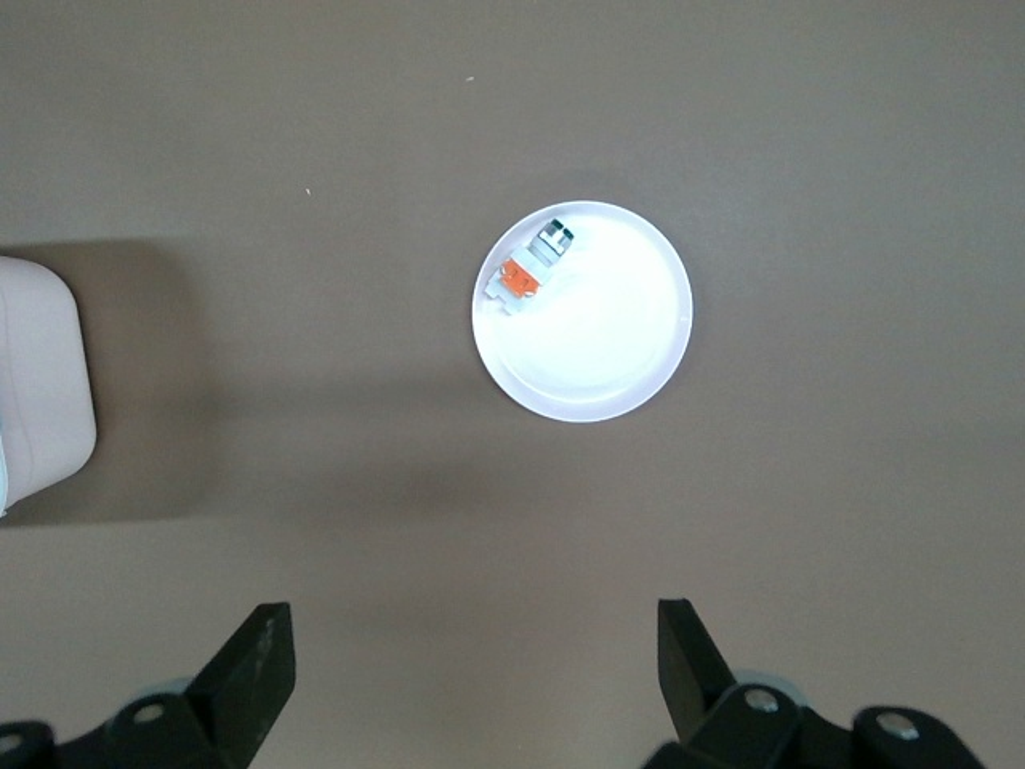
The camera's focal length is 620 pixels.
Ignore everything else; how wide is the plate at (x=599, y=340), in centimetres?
18.5 centimeters
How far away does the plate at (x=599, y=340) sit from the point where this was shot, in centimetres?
53.7 centimeters
